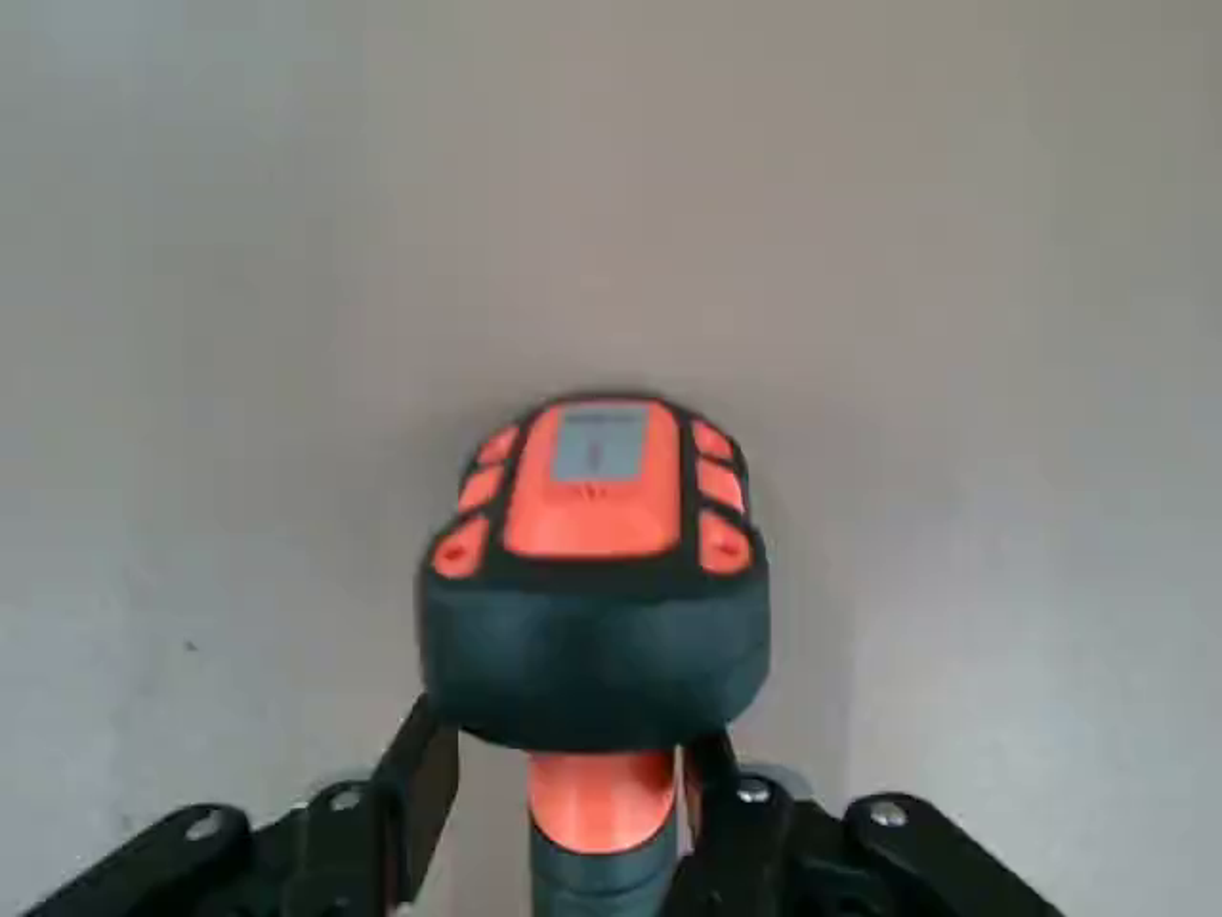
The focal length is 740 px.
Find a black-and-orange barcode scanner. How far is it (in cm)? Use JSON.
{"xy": [592, 597], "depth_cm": 12.5}
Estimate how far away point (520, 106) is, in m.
0.209
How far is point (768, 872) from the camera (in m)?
0.083
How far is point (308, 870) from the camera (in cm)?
8.8
